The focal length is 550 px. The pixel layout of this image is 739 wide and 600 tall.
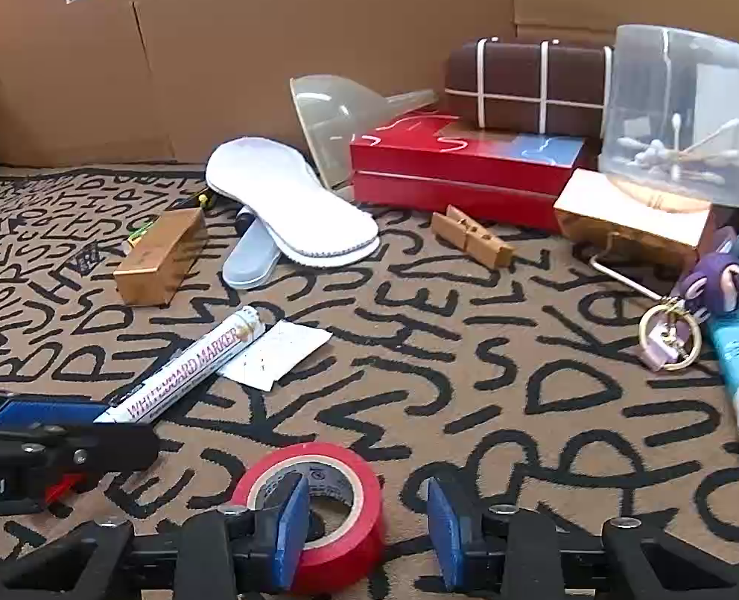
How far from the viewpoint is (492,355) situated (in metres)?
0.24

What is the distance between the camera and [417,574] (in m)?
0.16

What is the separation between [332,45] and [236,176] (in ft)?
0.42

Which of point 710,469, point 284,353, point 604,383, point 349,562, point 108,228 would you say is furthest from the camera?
point 108,228

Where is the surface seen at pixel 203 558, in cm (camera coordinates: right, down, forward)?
(-2.5, 3.8, 7.5)

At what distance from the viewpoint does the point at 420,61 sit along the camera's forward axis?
0.39 metres

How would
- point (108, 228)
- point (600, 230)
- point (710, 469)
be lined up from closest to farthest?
point (710, 469) < point (600, 230) < point (108, 228)

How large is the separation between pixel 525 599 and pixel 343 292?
9.35 inches

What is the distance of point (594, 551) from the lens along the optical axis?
0.272ft

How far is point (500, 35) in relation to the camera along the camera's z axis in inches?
14.19

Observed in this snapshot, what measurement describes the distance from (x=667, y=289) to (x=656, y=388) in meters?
0.08

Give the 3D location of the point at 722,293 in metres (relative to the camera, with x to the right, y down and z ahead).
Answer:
(0.158, -0.006, 0.214)

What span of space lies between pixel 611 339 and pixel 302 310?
15.4cm

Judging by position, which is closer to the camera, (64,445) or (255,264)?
(64,445)

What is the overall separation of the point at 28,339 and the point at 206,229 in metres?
0.14

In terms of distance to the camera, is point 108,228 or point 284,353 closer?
point 284,353

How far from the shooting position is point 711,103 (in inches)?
9.09

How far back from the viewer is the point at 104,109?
0.54m

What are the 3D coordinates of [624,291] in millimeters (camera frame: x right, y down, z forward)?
(133, -7, 270)

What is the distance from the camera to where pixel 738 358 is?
0.19 metres

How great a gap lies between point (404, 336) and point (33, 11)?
592 millimetres

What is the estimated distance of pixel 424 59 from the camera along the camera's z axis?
1.286ft

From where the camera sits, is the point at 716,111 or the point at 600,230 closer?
the point at 716,111
